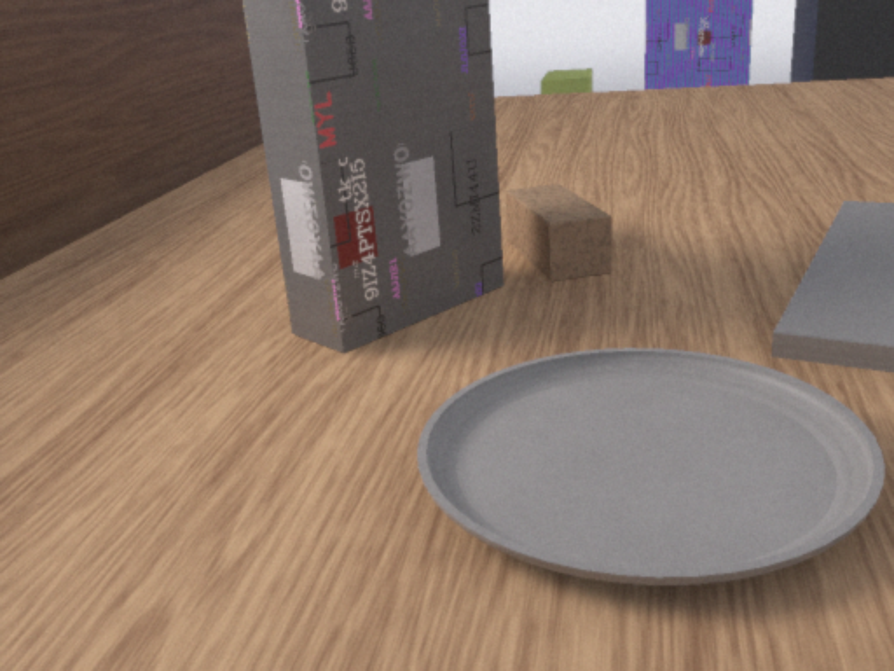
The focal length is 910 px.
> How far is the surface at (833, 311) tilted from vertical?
Approximately 90 degrees.
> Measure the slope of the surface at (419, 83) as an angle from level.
Approximately 90 degrees.
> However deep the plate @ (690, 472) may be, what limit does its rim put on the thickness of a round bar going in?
Approximately 12.6 centimeters.
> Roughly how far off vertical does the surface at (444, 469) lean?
Approximately 64 degrees.
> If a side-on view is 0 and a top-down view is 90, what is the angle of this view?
Approximately 22 degrees.
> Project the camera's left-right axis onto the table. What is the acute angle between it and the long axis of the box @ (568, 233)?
Approximately 77 degrees.
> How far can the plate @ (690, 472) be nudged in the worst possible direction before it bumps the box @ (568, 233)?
Approximately 10.2 centimeters.
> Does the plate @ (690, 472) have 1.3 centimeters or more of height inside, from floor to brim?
Nope.
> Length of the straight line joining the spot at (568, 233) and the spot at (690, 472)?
Approximately 18.2 centimeters.
